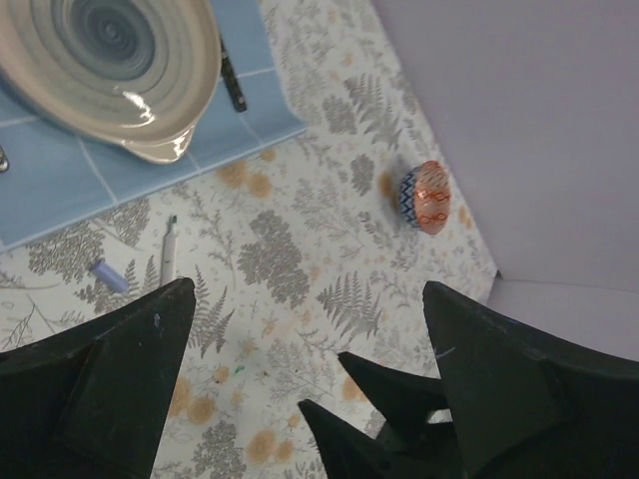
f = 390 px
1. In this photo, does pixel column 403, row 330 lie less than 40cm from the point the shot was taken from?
No
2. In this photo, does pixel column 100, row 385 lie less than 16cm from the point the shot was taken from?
Yes
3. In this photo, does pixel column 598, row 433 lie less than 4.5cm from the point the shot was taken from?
No
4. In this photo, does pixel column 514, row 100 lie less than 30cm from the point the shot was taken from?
No
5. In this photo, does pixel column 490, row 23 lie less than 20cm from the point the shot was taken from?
No
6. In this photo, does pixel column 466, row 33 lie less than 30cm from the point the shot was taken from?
No
